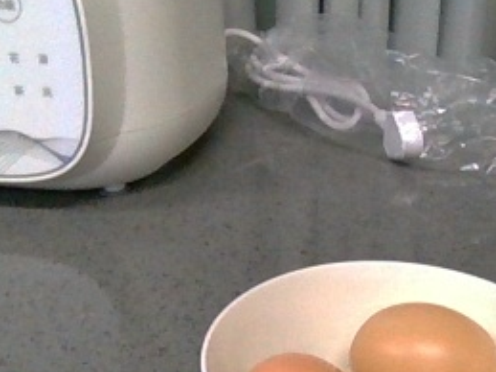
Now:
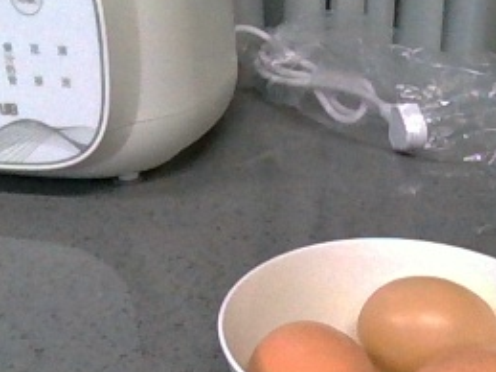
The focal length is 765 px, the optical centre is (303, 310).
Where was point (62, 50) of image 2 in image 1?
[42, 59]
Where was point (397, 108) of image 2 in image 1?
[392, 115]
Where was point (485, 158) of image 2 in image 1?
[483, 167]
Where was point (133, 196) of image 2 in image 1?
[118, 208]
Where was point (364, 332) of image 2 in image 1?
[357, 363]
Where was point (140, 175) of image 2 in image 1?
[126, 186]
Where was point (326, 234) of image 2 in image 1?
[318, 250]
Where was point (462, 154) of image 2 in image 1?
[459, 163]
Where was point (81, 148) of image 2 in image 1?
[64, 160]
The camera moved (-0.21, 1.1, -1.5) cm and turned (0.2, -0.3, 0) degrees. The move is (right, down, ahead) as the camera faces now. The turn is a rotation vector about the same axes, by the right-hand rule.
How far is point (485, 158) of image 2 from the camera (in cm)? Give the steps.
In image 1: (483, 167)
Lens distortion: small
Without the rotation = (483, 167) rotated by (-0.2, 0.3, 0) degrees = (487, 170)
Disparity in y = 170 − 158 = 12 px
Pixels from centre = 170 − 310 = -140 px
Depth = (focal length × move down − pixels from centre × move ahead) / disparity = (765 × 1.1 − (-140) × (-1.5)) / 12 = (841.5 − 210) / 12 = 631.5 / 12 = 52.6 cm
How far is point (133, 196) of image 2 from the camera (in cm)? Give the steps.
In image 1: (118, 208)
Lens distortion: small
Without the rotation = (118, 208) rotated by (-0.2, 0.3, 0) degrees = (122, 211)
Disparity in y = 211 − 196 = 15 px
Pixels from centre = 211 − 310 = -99 px
Depth = (focal length × move down − pixels from centre × move ahead) / disparity = (765 × 1.1 − (-99) × (-1.5)) / 15 = (841.5 − 148.5) / 15 = 693 / 15 = 46.2 cm
